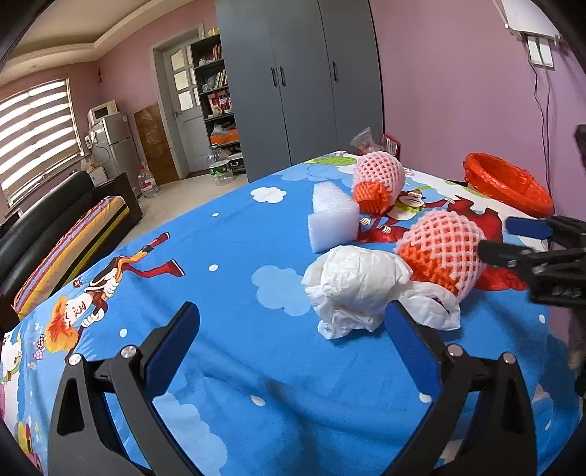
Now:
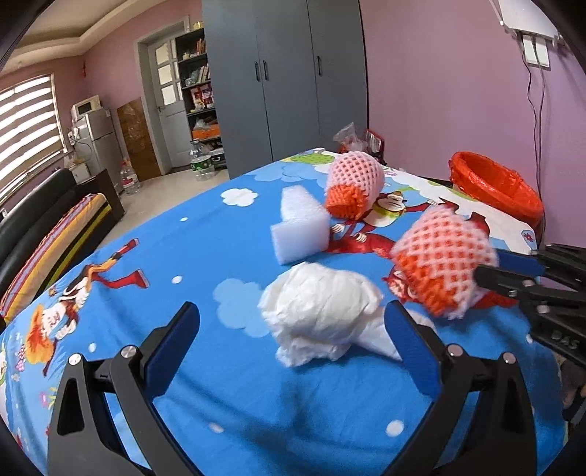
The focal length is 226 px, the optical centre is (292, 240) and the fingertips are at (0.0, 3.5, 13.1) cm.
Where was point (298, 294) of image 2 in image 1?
[341, 267]
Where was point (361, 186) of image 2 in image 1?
[385, 183]
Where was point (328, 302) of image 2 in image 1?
[368, 272]
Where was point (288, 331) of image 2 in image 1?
[331, 302]
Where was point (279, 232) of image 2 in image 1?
[314, 222]
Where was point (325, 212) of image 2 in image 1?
[355, 205]
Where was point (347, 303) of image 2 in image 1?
[384, 274]
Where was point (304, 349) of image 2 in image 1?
[344, 320]
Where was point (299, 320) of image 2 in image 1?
[344, 289]
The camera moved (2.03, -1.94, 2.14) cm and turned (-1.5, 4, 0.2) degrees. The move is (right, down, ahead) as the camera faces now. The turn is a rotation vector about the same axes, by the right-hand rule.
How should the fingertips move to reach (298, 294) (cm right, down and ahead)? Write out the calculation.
Match in image 1: (341, 267)
Lens distortion: small
Without the rotation = (341, 267) rotated by (1.5, -4, -0.2) degrees = (325, 261)
Shift in y = 261 − 294 = -33 px
Pixels from centre = 261 − 240 = 21 px
Depth = (focal length × move down − pixels from centre × move ahead) ÷ shift = (226 × (-1.94) − 21 × 2.14) ÷ (-33) = (-438.44 − 44.94) ÷ (-33) = -483.38 ÷ (-33) = 14.6 cm
Right of the camera = (x − centre x) × depth ÷ focal length = (298 − 292) × 14.6 ÷ 226 = 0.4 cm
Down from the camera = (y − centre y) × depth ÷ focal length = (294 − 240) × 14.6 ÷ 226 = 3.5 cm
Offset = (right, down, depth) − fingertips = (0.4, 3.5, 14.6) − (0.0, 3.5, 13.1) = (0.4, 0.0, 1.5) cm
Between the fingers? maybe
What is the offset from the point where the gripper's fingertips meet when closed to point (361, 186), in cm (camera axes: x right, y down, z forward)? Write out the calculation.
Match in image 1: (385, 183)
Lens distortion: small
Without the rotation = (385, 183) rotated by (1.5, -4, -0.2) degrees = (367, 178)
Shift in y = 178 − 186 = -8 px, too small to triangulate
Depth by eye ≈ 27.6 cm
Right of the camera ≈ 8.9 cm
Down from the camera ≈ -7.0 cm
Offset = (right, down, depth) − fingertips = (8.9, -7.0, 27.6) − (0.0, 3.5, 13.1) = (8.9, -10.5, 14.5) cm
Between the fingers? no
